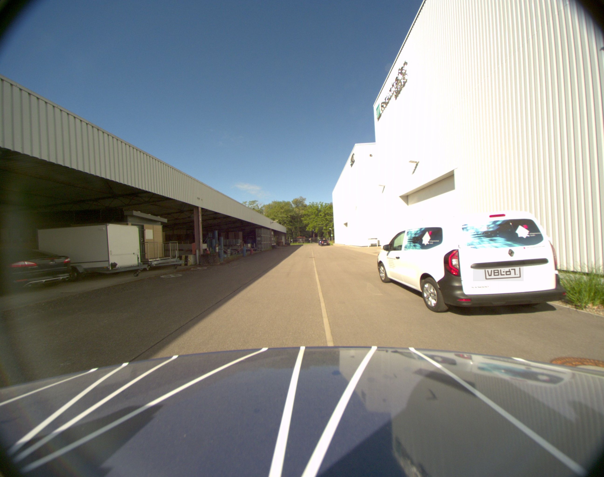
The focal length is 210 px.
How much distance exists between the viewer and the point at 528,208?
6763 mm

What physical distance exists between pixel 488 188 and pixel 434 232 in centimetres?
658

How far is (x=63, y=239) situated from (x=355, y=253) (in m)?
19.3

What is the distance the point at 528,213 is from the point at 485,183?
83.3 inches

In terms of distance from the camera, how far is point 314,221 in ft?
249

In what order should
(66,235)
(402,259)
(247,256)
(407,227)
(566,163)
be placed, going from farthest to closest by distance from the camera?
(247,256) > (407,227) > (66,235) > (566,163) > (402,259)

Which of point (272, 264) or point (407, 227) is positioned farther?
point (407, 227)

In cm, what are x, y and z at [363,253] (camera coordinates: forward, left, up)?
(2065, -590, -120)

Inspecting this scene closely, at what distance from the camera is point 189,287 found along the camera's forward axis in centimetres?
783

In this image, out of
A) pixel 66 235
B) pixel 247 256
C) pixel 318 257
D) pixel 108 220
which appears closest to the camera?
pixel 66 235

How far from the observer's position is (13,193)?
452 inches

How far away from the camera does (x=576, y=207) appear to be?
5.55 metres

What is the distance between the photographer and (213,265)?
13668 mm

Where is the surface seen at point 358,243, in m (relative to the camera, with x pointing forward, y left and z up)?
(31.58, -8.18, -0.44)

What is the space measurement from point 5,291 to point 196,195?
29.1 feet

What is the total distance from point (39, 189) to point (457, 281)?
19.3 metres

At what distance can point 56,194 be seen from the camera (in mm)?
12787

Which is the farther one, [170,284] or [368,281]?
[170,284]

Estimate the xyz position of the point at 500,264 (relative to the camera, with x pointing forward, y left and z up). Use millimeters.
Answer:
(3238, -3018, -363)

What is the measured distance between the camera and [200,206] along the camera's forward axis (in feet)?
46.6

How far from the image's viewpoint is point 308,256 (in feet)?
70.5

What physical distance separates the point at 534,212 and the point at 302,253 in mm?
20237

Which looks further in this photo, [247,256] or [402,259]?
[247,256]
